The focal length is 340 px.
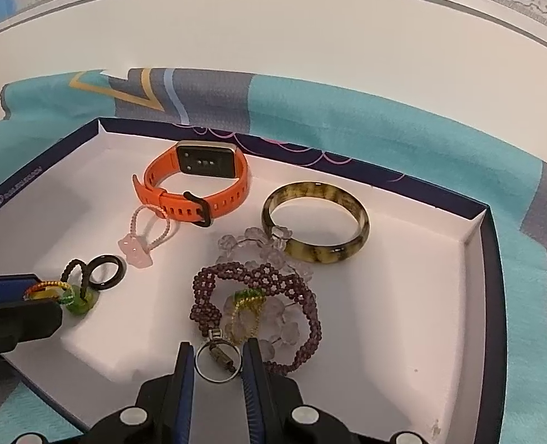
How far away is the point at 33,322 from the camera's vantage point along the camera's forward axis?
10.5 cm

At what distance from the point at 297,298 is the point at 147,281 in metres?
0.08

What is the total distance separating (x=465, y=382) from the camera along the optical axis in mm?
122

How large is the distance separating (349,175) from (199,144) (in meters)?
0.10

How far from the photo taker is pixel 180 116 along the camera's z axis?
1.052ft

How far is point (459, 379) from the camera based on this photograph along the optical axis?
0.13 m

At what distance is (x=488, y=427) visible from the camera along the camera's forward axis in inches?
3.43

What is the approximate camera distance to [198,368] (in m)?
0.13

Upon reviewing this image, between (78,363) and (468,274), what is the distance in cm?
20.9

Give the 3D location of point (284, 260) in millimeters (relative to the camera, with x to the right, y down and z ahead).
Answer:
(5, 17, 152)

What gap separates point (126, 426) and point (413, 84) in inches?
11.01

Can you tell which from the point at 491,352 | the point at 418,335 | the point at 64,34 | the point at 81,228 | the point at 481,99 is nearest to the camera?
the point at 491,352

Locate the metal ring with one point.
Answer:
(214,363)

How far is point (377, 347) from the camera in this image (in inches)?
5.49

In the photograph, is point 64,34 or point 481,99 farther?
point 64,34

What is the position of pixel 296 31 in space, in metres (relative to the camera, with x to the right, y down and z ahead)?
(0.025, -0.159, 0.252)

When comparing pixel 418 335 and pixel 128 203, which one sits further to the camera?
pixel 128 203

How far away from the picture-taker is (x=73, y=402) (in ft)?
0.36
